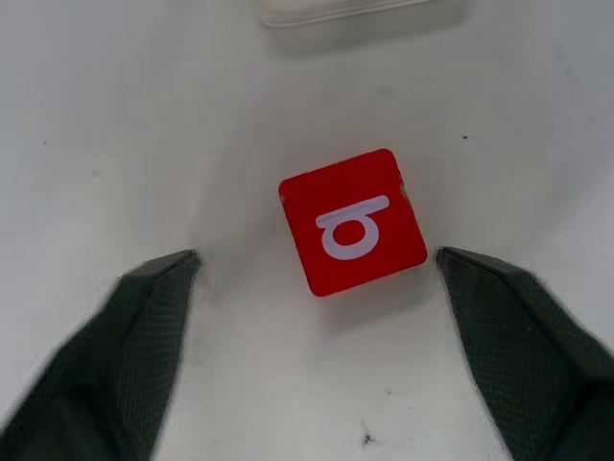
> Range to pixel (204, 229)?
~4.3 inches.
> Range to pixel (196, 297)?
~4.2 inches.
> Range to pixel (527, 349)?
~2.6 inches.
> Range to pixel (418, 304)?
~4.3 inches.
